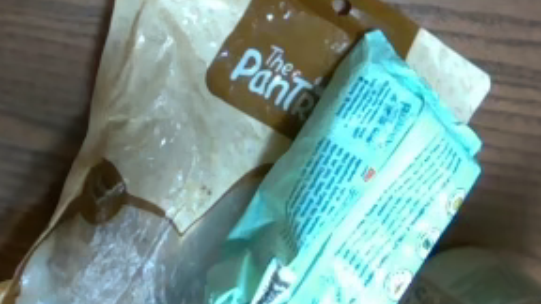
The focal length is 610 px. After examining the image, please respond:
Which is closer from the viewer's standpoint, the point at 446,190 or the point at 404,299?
the point at 446,190

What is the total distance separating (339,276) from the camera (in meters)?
0.226

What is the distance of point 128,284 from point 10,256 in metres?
0.058

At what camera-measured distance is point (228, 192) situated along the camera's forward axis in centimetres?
22.3

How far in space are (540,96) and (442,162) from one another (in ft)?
0.232

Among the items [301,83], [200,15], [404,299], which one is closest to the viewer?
[200,15]

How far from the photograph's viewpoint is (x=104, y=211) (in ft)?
0.665

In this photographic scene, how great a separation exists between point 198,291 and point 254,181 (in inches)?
1.77

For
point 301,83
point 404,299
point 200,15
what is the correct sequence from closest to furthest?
point 200,15 < point 301,83 < point 404,299

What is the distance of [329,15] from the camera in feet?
0.736

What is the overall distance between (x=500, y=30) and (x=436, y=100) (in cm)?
5.2

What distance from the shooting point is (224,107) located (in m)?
0.217

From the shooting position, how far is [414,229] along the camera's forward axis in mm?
236

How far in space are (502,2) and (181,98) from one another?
0.457 feet

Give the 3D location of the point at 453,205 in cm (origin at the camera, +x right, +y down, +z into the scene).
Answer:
(6.8, 2.0, 24.2)

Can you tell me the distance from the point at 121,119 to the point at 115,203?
29 millimetres

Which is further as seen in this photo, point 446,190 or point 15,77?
point 446,190

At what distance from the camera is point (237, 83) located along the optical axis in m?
0.217

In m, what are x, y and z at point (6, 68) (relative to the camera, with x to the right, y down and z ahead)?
(-0.096, -0.030, 0.212)

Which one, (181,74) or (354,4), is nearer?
(181,74)

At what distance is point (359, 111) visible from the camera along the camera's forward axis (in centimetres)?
21.8

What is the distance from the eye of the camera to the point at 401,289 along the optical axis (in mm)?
238

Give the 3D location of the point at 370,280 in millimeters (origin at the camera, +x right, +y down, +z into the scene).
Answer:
(36, 47, 232)
